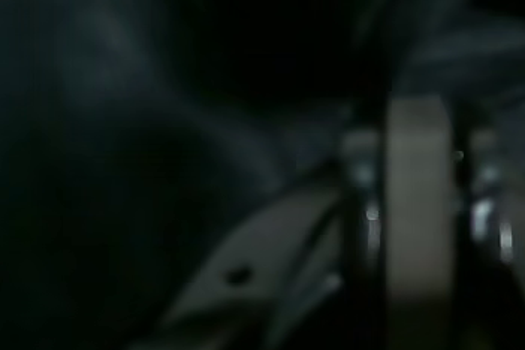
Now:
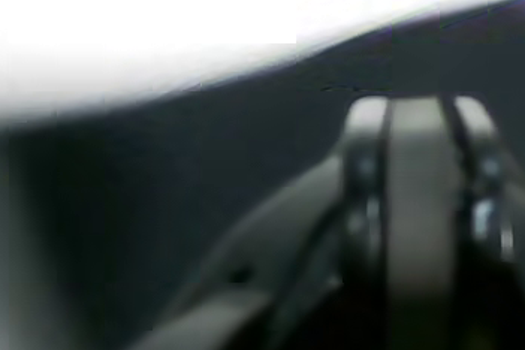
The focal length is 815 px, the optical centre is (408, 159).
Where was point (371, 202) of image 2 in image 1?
on the gripper
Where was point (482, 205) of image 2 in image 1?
on the gripper
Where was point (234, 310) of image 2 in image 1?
on the gripper
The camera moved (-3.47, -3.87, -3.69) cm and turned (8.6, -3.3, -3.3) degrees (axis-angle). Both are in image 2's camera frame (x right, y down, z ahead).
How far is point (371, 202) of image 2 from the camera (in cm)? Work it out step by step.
Match in image 1: it moves with the camera, so can't triangulate
Depth ≈ 9.8 cm
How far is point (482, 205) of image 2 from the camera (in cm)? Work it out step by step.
Match in image 1: it moves with the camera, so can't triangulate
Depth ≈ 9.7 cm
